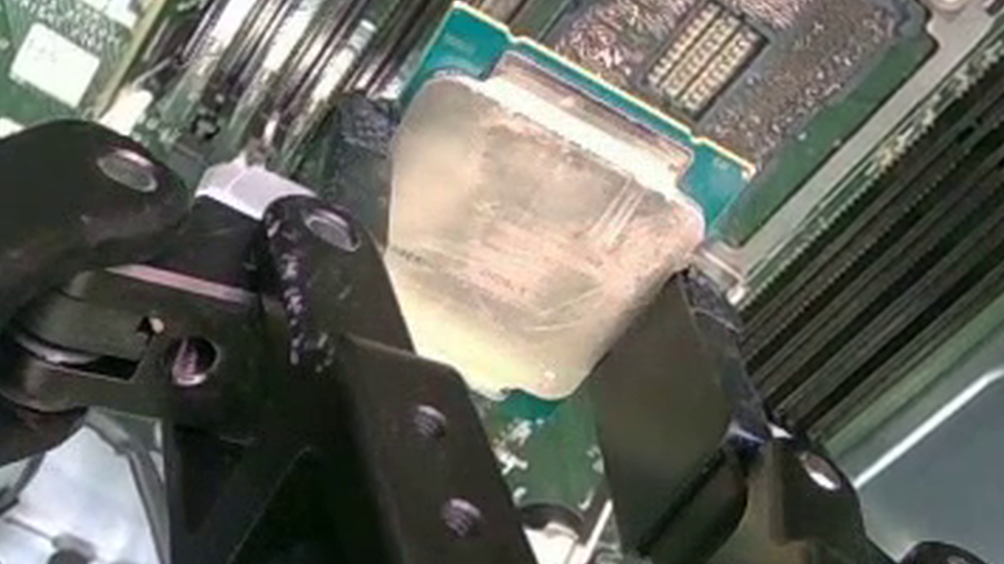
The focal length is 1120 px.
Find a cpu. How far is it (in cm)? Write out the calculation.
Position in the image: (542, 204)
Edge pixels: (390, 146), (646, 296)
Apparent size = sqrt((646 - 390)^2 + (296 - 146)^2) = 297 px
Real size ≈ 4.0 cm
Depth = focal length * real size / apparent size = 1120 * 4.0 / 297 = 15.1 cm
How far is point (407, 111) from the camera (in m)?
0.14
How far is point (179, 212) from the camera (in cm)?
10.7
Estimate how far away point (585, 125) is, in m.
0.14
